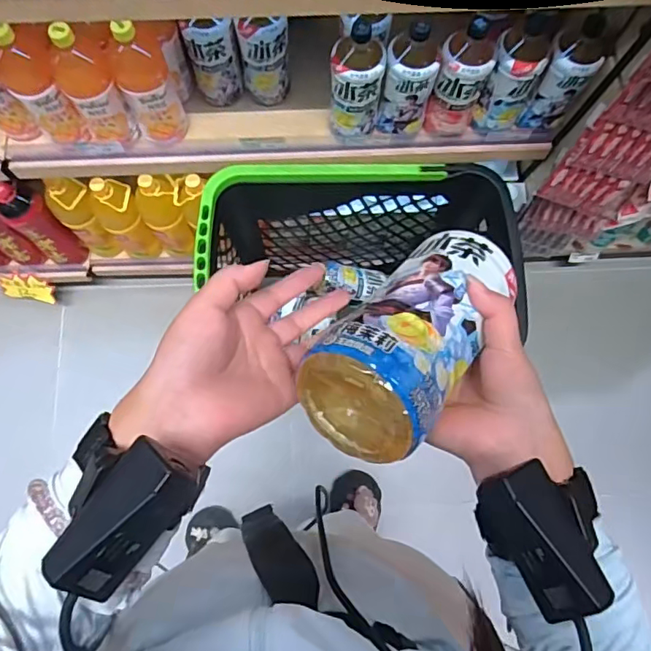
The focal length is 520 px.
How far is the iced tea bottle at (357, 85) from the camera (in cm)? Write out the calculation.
Opposite edges: (359, 17), (357, 139)
Actual size: about 19.8 cm
Size in the image = sqrt((359 - 357)^2 + (139 - 17)^2) = 122 px
Depth = focal length * actual size / size in the image = 520 * 19.8 / 122 = 84.4 cm
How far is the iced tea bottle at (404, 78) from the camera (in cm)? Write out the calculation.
Opposite edges: (420, 21), (402, 136)
Actual size: about 19.0 cm
Size in the image = sqrt((420 - 402)^2 + (136 - 21)^2) = 116 px
Depth = focal length * actual size / size in the image = 520 * 19.0 / 116 = 85.2 cm
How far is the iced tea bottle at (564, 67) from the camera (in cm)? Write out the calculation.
Opposite edges: (599, 11), (543, 129)
Actual size: about 21.6 cm
Size in the image = sqrt((599 - 543)^2 + (129 - 11)^2) = 131 px
Depth = focal length * actual size / size in the image = 520 * 21.6 / 131 = 85.7 cm
